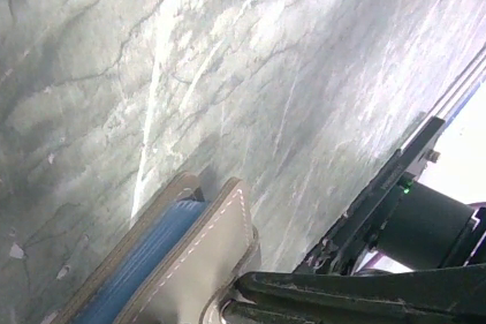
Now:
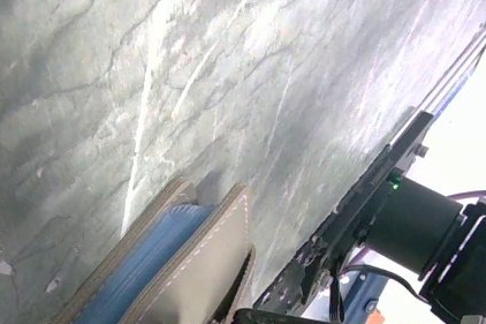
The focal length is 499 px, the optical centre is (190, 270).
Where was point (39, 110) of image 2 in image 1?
[51, 97]
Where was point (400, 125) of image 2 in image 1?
[411, 129]
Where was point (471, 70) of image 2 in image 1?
[484, 77]
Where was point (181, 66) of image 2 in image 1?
[188, 60]
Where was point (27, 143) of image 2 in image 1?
[39, 129]
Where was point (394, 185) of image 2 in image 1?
[405, 189]
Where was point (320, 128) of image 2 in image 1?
[329, 129]
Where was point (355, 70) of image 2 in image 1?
[363, 72]
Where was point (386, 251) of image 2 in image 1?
[398, 256]
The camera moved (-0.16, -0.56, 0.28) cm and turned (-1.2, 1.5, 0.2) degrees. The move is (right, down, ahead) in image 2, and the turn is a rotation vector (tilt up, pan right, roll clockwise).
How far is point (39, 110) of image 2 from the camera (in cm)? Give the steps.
Same point in image 1: (51, 97)
Lens distortion: small
Corrected for the turn = (51, 97) rotated by (1.2, -1.5, -0.2) degrees = (35, 84)
Parallax in y = 84 - 110 = -26 px
Pixels from centre = 84 - 270 = -186 px
Depth = (focal length · move down - pixels from centre · move ahead) / parallax = (499 · (-0.56) - (-186) · 0.28) / (-26) = (-279.44 - (-52.08)) / (-26) = -227.36 / (-26) = 8.7 cm
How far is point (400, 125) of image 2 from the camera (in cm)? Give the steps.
Same point in image 1: (411, 129)
Lens distortion: small
Corrected for the turn = (411, 129) rotated by (1.2, -1.5, -0.2) degrees = (396, 119)
Parallax in y = 119 - 125 = -6 px, too small to triangulate
Estimated depth ≈ 37.8 cm
